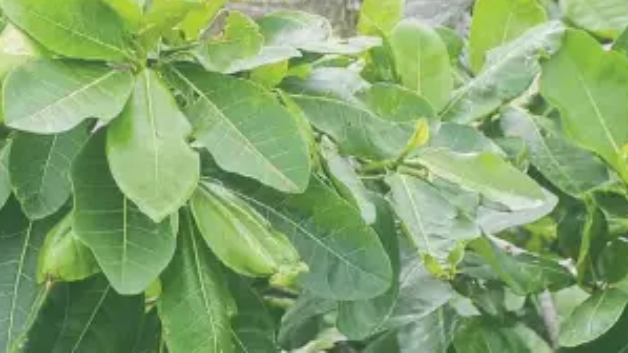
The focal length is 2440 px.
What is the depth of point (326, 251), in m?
2.177
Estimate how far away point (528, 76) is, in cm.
238.2
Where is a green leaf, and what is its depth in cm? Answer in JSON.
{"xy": [116, 223], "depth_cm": 211.2}
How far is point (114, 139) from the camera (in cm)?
208.8
